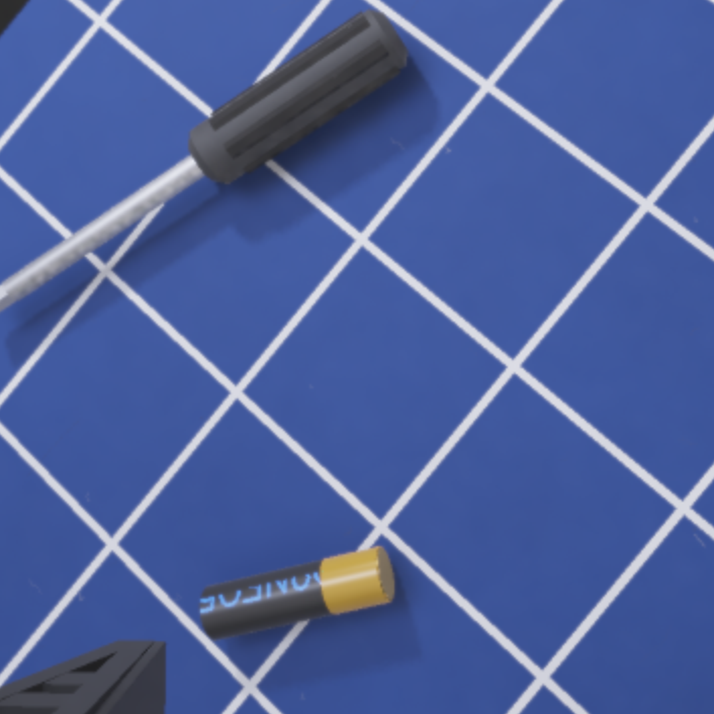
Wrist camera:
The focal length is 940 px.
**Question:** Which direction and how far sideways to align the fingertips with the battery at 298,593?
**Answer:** left by 4.0 centimeters

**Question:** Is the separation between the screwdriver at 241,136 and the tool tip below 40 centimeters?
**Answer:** yep

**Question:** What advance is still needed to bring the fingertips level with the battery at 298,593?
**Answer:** 12.1 centimeters

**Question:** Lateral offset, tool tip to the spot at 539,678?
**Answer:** right by 2.2 centimeters

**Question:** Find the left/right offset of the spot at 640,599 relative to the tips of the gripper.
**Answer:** right by 4.8 centimeters

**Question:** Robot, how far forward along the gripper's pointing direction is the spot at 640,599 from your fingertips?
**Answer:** 12.0 centimeters

